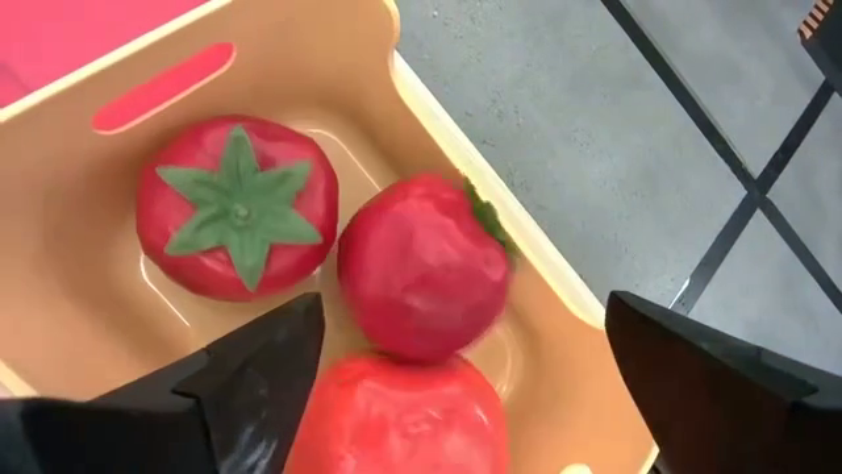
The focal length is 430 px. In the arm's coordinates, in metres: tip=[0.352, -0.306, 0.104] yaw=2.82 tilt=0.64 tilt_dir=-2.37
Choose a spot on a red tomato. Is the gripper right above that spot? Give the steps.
Red tomato: pixel (238, 191)
Spot straight below the gripper: (423, 316)
Offset right in the picture ≈ -0.060 m
Offset up in the picture ≈ 0.036 m
Picture right, in the arm's axes = (cos(yaw), sin(yaw)) = (cos(2.82), sin(2.82)) = (-0.949, 0.316)
Picture up, in the arm's axes = (-sin(yaw), cos(yaw)) = (-0.316, -0.949)
Move = offset right × picture right + offset up × picture up = -0.060 × (-0.949, 0.316) + 0.036 × (-0.316, -0.949) = (0.046, -0.053) m
Goal = tip + move = (0.352, -0.306) + (0.046, -0.053) = (0.398, -0.359) m
Distance to move = √(0.046² + (-0.053)²) = 0.070 m
Lined up (within 0.02 m)? 0.070 ≥ 0.02, so no
